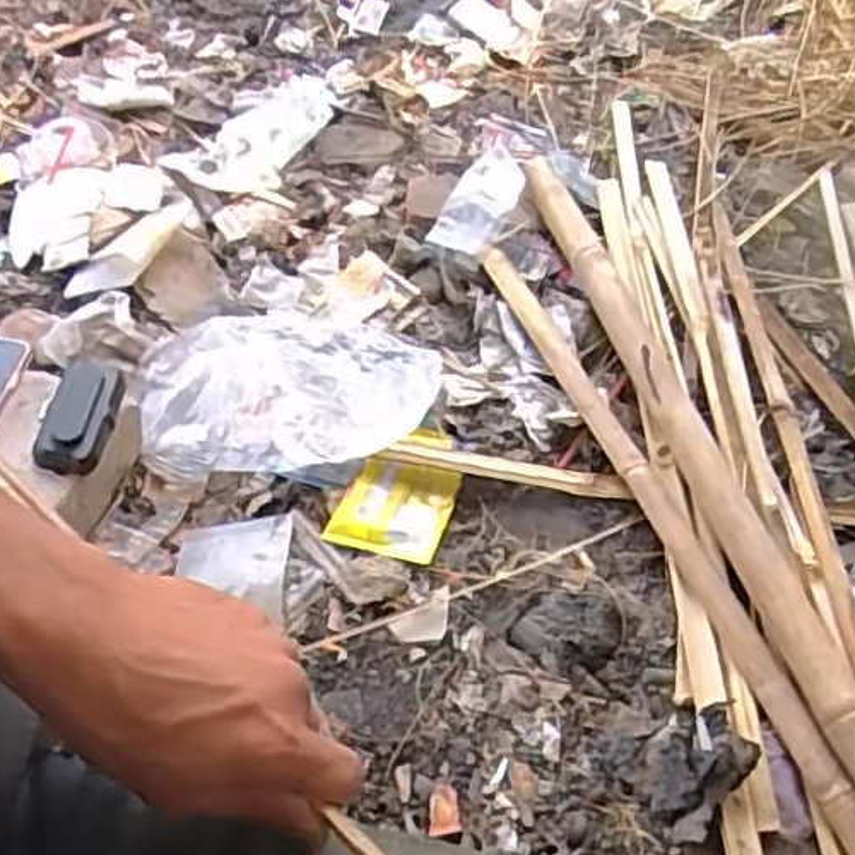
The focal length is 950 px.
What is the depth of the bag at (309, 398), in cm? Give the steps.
Edge pixels: (139, 410), (443, 379)
Actual span ≈ 30.5 cm
Span in the image = √((443 - 139)² + (410 - 379)²) = 306 px
Depth = focal length × actual span / span in the image = 950 × 30.5 / 306 = 94.7 cm
